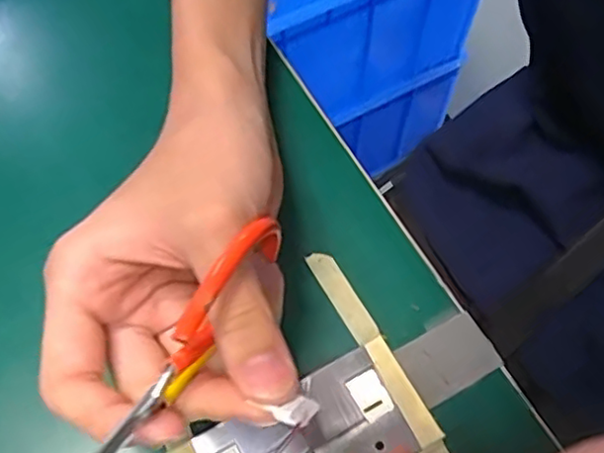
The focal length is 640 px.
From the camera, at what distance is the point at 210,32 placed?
0.279m

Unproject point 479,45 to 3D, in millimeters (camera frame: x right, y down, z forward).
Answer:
(279, -283, 1011)

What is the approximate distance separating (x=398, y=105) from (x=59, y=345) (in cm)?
90.7

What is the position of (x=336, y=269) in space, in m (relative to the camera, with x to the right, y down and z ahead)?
(0.016, 0.020, 0.298)

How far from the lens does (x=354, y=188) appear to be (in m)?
0.316

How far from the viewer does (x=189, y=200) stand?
0.216 meters

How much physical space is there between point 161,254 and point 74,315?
3.4cm

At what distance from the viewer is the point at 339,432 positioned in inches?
9.97

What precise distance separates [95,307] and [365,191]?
149mm

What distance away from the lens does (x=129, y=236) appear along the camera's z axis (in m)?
0.220

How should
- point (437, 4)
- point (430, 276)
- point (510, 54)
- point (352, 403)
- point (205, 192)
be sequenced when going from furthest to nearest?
1. point (510, 54)
2. point (437, 4)
3. point (430, 276)
4. point (352, 403)
5. point (205, 192)

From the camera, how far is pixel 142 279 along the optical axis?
0.232 m

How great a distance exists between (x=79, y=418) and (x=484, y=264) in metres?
0.299

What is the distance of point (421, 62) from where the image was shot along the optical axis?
998 millimetres

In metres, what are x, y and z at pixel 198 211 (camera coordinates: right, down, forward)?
(-0.034, -0.005, 0.211)

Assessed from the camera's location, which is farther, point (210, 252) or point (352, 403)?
point (352, 403)

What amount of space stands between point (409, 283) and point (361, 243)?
3.0 cm

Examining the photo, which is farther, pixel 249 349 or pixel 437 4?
pixel 437 4

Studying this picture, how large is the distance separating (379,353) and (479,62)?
2.845ft

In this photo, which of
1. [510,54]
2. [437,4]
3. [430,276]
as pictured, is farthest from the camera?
[510,54]

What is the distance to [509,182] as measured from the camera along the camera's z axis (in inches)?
17.01

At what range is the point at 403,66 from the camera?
3.226 ft

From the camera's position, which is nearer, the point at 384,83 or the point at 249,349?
the point at 249,349
